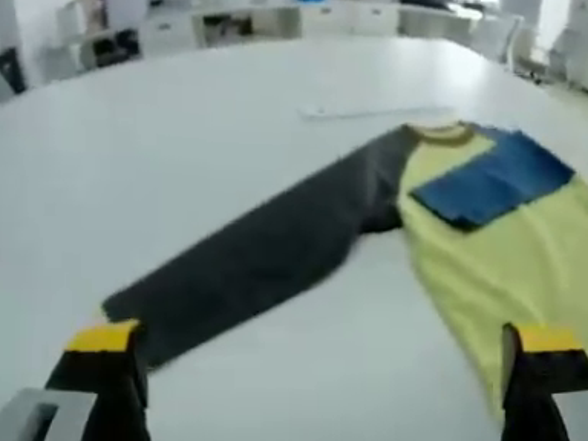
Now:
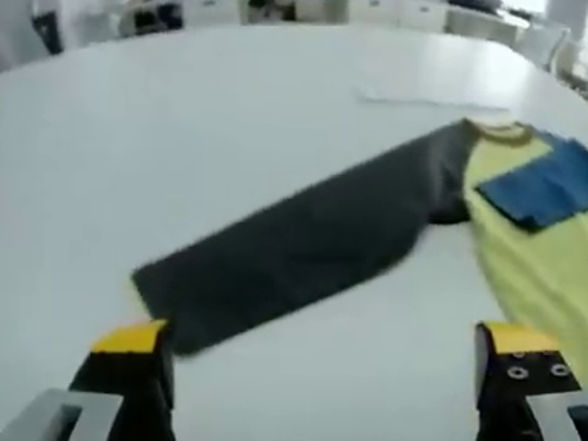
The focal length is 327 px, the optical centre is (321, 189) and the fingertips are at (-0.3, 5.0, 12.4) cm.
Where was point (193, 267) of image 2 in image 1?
[164, 292]
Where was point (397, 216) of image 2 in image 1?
[333, 228]
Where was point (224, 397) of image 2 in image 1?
[188, 405]
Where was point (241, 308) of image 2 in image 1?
[198, 327]
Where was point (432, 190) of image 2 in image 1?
[366, 200]
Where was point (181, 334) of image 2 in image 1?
[150, 351]
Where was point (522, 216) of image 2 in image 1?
[457, 217]
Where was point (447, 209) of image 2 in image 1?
[381, 217]
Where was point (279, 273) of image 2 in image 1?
[228, 292]
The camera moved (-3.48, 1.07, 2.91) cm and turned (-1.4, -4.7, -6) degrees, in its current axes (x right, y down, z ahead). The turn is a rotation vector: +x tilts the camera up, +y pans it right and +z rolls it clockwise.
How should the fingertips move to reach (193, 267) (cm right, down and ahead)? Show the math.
Match in image 1: (164, 292)
Lens distortion: too large to triangulate
Depth by eye ≈ 23.4 cm
Right of the camera ≈ -9.9 cm
Down from the camera ≈ 6.0 cm
Offset = (right, down, depth) − fingertips = (-9.9, 6.0, 23.4) − (-0.3, 5.0, 12.4) = (-9.6, 1.0, 11.0) cm
Between the fingers? no
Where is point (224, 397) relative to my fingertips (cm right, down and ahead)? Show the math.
Match in image 1: (188, 405)
Lens distortion: too large to triangulate
Depth by eye ≈ 16.1 cm
Right of the camera ≈ -5.8 cm
Down from the camera ≈ 12.5 cm
Offset = (right, down, depth) − fingertips = (-5.8, 12.5, 16.1) − (-0.3, 5.0, 12.4) = (-5.5, 7.5, 3.7) cm
Between the fingers? no
